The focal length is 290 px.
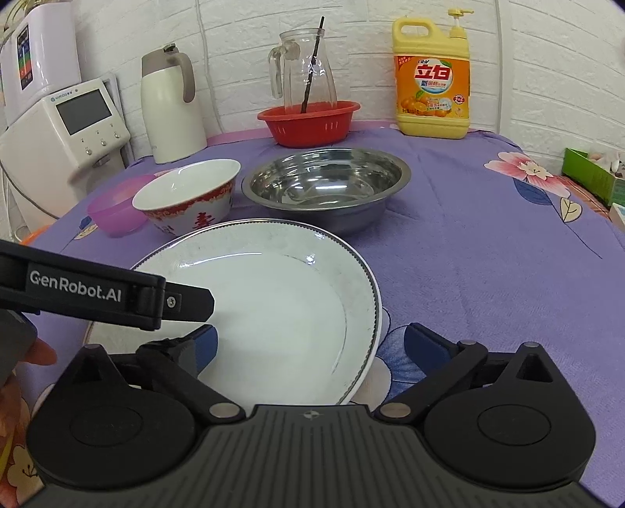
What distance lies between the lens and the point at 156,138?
51.9 cm

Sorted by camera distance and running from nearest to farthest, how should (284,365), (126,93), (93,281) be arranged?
(93,281)
(284,365)
(126,93)

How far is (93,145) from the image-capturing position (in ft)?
1.689

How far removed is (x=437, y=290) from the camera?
17.6 cm

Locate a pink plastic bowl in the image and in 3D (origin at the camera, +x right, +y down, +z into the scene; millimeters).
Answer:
(116, 213), at (-213, -45, 264)

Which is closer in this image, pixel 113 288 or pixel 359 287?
pixel 113 288

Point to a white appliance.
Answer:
(66, 129)

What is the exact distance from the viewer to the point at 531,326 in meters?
0.137

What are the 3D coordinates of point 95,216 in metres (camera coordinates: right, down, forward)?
(-0.244, -0.043, 0.260)

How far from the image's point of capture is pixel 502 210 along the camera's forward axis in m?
0.242

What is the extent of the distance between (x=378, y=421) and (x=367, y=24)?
25.62 inches

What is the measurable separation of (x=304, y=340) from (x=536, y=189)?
1.032ft

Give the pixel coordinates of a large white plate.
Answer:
(281, 305)

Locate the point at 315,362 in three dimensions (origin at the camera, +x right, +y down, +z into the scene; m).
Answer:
(0.001, 0.051, 0.130)

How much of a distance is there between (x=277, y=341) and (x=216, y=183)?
21.0 centimetres

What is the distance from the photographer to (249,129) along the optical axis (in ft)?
2.057

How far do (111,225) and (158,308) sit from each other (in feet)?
0.823

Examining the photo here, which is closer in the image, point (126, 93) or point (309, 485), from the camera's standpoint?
point (309, 485)

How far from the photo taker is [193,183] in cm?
29.8

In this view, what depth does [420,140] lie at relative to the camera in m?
0.446

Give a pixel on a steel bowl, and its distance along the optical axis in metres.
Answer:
(324,187), 0.277 metres
